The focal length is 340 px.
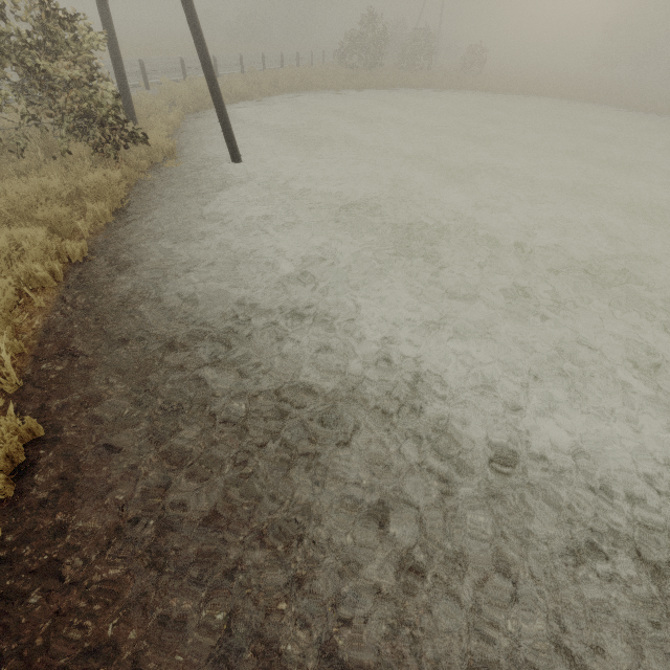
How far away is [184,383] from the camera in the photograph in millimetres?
3738

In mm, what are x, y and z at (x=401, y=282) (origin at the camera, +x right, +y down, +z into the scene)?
(1145, -911, 5770)

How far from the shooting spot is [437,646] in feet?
7.59

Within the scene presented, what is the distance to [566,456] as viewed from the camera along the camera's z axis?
139 inches

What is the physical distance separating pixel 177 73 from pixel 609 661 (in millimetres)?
24635

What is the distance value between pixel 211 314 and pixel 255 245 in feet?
6.80

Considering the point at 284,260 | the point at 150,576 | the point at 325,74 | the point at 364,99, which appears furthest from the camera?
the point at 325,74

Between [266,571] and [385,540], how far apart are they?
3.18 feet

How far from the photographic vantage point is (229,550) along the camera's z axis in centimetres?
261

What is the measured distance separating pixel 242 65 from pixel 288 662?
25896mm

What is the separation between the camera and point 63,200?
21.5 feet

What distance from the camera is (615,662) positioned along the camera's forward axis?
7.70 feet

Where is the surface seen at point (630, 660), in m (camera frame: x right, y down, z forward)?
(2.09, 2.30, 2.37)

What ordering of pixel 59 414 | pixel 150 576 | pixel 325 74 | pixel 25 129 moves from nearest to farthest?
pixel 150 576 < pixel 59 414 < pixel 25 129 < pixel 325 74

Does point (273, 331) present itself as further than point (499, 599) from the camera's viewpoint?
Yes

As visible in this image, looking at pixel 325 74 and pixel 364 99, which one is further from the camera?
pixel 325 74

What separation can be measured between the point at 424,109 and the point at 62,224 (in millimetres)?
19927

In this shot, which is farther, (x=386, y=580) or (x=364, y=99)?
(x=364, y=99)

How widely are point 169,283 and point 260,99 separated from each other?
51.7 ft

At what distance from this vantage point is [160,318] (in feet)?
14.6

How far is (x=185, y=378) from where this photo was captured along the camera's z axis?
379 cm

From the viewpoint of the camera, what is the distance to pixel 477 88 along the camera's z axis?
25.8 meters
